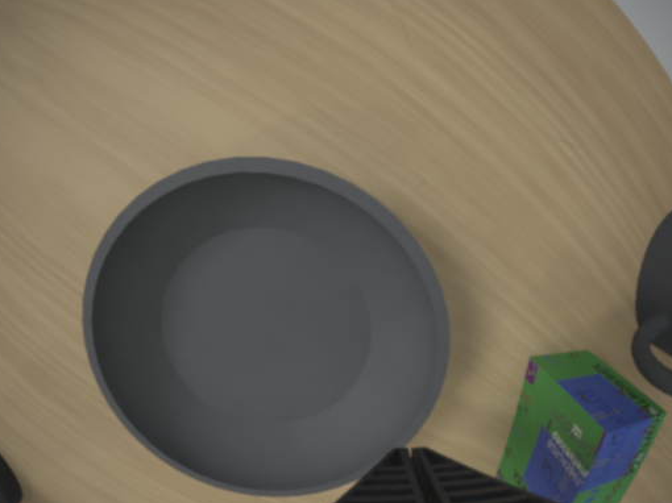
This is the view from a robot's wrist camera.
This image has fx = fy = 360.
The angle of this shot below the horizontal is 78 degrees.
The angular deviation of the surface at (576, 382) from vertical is 0 degrees.
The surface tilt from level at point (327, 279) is 0 degrees.
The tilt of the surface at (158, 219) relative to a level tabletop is 53 degrees.
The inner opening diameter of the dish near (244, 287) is 12.4 cm.
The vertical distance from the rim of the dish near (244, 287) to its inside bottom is 2.3 cm.
